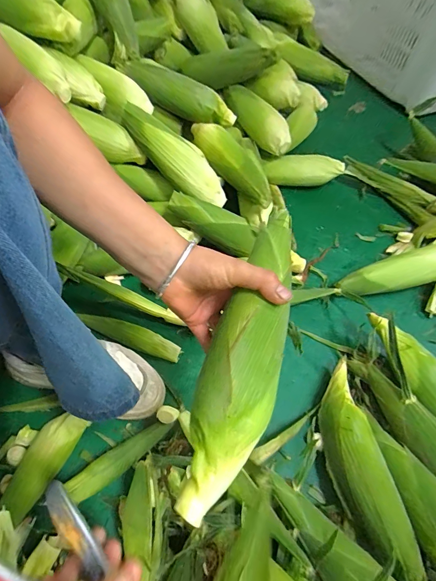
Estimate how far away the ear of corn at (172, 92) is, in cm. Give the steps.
Edges: (122, 67), (234, 121)
Physical span: about 25.6 cm
Apparent span = sqrt((234 - 122)^2 + (121 - 67)^2) = 124 px
Focal length: about 330 px
Distance from the camera = focal length * physical span / apparent span = 330 * 25.6 / 124 = 68.1 cm
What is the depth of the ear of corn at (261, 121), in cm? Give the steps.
Edges: (229, 87), (287, 149)
Physical span: about 18.7 cm
Apparent span = sqrt((287 - 229)^2 + (149 - 87)^2) = 85 px
Distance from the camera = focal length * physical span / apparent span = 330 * 18.7 / 85 = 72.6 cm
